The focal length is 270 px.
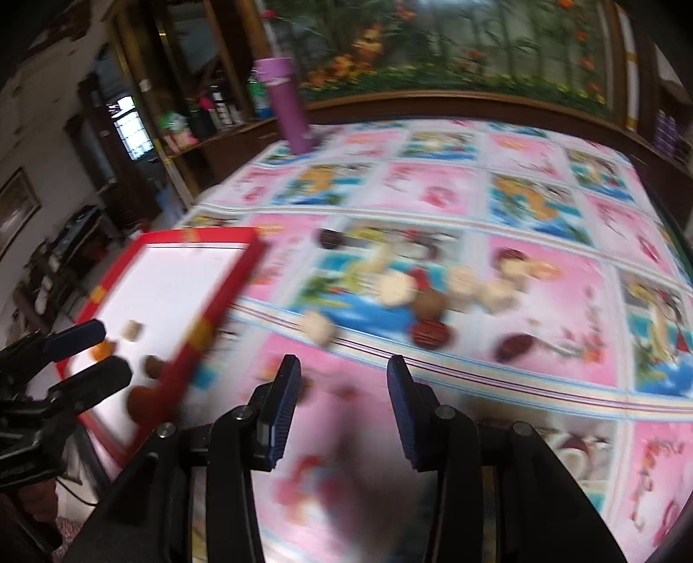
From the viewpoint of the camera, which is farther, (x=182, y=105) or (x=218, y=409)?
(x=182, y=105)

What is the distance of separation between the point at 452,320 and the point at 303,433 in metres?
0.122

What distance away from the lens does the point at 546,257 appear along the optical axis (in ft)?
0.604

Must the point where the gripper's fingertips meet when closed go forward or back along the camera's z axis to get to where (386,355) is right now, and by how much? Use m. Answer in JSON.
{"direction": "forward", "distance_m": 0.039}

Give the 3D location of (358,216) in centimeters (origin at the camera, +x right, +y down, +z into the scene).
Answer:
(1.7, -8.2, 27.9)

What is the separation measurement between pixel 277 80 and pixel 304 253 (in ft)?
1.246

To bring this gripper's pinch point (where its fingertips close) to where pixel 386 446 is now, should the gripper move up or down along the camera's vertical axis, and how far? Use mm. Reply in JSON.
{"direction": "down", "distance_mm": 49}

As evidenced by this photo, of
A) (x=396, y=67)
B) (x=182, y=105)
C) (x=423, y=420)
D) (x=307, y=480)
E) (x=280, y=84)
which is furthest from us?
(x=182, y=105)

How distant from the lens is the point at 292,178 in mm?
401

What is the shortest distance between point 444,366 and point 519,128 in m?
0.487

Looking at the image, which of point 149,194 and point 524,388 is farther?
point 149,194

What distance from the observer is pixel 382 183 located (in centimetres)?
31.9

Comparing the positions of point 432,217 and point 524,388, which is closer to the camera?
point 524,388

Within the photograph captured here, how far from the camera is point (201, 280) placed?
0.265 metres

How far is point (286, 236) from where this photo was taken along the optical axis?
0.286m

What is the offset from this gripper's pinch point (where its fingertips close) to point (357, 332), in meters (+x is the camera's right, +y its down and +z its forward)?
(0.009, -0.009, 0.056)

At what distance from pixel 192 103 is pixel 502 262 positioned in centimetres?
235.5

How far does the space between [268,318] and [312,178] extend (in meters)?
0.259

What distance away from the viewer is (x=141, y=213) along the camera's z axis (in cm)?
274.5

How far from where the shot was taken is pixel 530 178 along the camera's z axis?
0.882 ft

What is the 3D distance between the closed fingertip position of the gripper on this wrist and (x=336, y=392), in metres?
0.040

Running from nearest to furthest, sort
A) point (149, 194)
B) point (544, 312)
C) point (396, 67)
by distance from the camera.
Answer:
point (544, 312) < point (396, 67) < point (149, 194)

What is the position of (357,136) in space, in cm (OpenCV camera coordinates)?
(2.8, -32.2, 48.1)

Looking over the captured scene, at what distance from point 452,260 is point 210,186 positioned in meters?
2.247

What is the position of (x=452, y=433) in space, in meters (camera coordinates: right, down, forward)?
(0.032, 0.041, 0.065)

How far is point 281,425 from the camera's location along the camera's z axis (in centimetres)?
7.9

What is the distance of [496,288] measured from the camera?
6.09 inches
